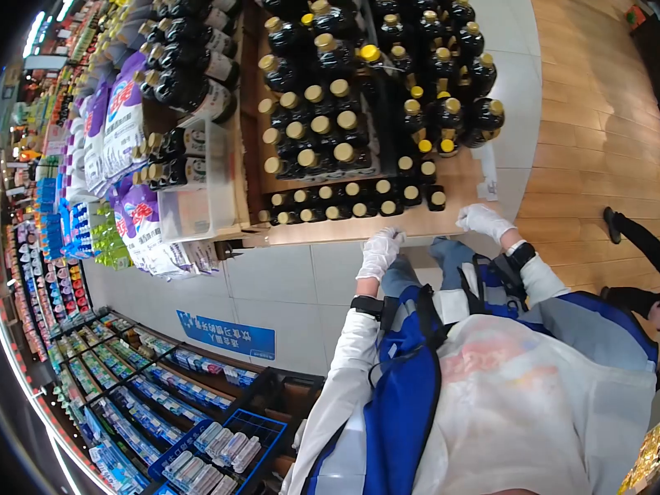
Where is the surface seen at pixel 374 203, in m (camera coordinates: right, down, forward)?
(0.117, -0.116, 0.655)

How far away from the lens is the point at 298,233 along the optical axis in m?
0.96

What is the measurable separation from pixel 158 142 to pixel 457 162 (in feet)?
2.82

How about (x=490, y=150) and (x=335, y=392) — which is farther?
(x=490, y=150)

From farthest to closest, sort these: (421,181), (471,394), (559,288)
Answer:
(421,181), (559,288), (471,394)

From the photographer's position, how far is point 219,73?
0.54m

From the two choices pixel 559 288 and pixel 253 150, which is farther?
pixel 253 150

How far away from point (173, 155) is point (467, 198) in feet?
2.91

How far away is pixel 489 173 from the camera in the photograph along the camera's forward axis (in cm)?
70.4

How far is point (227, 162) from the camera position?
647mm

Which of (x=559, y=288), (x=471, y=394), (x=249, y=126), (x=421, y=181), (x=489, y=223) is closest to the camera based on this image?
(x=471, y=394)

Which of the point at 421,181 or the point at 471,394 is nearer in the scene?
the point at 471,394

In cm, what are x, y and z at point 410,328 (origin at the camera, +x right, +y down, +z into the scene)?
(14.9, 15.2, 44.0)

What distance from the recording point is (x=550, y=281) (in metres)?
0.32

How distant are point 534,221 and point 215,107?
1733mm

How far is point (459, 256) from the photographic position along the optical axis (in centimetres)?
79.8

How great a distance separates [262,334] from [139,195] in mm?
1648

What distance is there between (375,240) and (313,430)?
0.40 metres

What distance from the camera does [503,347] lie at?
20.7cm

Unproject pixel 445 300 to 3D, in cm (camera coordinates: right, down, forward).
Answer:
(22.0, 10.2, 44.3)

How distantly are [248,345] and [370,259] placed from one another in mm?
1975

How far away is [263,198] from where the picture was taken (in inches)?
30.33

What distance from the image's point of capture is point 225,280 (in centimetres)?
203.7
